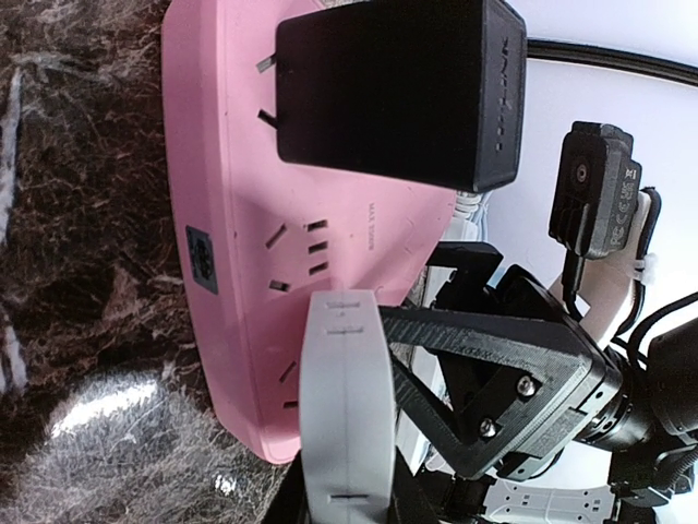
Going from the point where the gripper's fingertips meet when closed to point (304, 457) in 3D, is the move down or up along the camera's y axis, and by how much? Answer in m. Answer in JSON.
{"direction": "up", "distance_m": 0.017}

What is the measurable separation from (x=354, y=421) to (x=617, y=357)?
0.171 metres

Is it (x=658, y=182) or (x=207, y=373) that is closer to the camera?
(x=207, y=373)

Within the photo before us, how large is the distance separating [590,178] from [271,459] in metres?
0.157

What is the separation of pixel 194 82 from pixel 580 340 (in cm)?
14.5

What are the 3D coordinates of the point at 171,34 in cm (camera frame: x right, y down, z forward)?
(-4.1, -5.5, 7.3)

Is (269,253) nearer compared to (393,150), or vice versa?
(393,150)

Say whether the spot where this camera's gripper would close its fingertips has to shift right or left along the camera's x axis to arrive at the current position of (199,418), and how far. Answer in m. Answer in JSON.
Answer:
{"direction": "left", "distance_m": 0.053}

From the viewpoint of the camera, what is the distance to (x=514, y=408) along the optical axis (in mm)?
112

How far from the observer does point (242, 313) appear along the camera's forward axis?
0.292 ft

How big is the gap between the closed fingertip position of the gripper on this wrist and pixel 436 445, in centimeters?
4.7

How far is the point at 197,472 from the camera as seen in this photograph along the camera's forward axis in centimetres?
12.1

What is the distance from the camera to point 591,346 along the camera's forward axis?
0.367 feet

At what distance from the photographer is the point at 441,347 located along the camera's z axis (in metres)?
0.114

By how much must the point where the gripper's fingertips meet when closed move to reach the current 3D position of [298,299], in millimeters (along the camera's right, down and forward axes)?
(-14, -44, 9)

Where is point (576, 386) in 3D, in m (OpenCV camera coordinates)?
(0.079, 0.041, 0.103)

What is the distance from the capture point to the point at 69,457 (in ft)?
0.243

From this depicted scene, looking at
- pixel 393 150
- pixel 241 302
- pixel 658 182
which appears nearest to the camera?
pixel 393 150

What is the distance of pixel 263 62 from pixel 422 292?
273 millimetres

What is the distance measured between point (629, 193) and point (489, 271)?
3.30 inches

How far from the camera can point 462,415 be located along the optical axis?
0.423ft

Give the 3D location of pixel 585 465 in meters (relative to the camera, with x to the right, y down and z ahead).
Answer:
(0.484, 0.398, 0.552)

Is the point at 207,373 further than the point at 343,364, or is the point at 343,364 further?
the point at 207,373

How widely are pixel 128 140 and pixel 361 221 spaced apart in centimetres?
7.1

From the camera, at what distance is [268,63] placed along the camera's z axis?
7.5 cm

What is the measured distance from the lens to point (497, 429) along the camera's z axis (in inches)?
4.52

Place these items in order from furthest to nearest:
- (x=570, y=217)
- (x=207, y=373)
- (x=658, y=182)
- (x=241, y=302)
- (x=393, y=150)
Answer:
(x=658, y=182) > (x=570, y=217) > (x=207, y=373) > (x=241, y=302) > (x=393, y=150)
